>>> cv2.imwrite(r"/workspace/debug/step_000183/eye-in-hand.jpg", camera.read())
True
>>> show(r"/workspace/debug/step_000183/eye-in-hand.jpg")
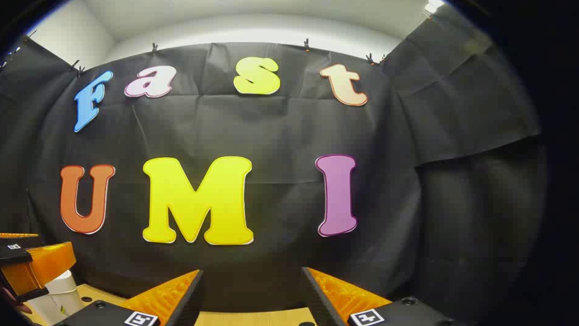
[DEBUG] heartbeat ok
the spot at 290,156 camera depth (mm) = 641
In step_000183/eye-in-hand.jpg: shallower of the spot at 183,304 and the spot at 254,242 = spot at 183,304
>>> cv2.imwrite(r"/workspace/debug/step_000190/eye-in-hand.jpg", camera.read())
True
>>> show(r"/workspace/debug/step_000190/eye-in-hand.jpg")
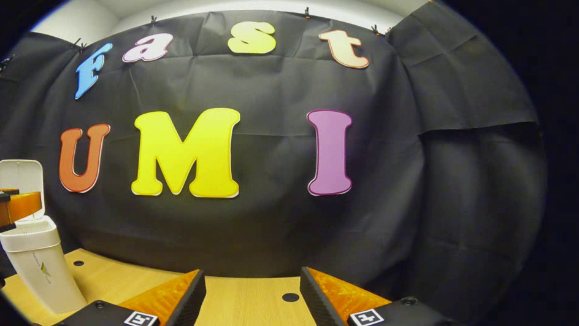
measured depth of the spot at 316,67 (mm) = 680
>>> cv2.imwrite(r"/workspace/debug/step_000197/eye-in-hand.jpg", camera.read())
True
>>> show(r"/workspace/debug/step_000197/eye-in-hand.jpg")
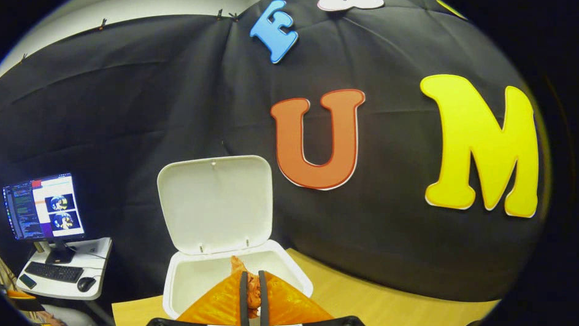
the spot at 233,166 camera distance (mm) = 301
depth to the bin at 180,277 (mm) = 241
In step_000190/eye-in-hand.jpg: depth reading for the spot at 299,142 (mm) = 585
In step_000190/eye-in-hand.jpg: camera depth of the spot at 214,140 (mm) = 537
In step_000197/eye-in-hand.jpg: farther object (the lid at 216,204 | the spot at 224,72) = spot at 224,72
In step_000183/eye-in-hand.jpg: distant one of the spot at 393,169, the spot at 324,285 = spot at 393,169
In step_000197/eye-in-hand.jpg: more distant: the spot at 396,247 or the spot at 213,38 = spot at 213,38
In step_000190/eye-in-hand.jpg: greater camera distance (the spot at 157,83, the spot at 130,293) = spot at 157,83
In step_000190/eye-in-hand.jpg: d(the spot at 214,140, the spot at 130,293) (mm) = 619
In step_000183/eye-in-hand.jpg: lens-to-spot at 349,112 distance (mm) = 785
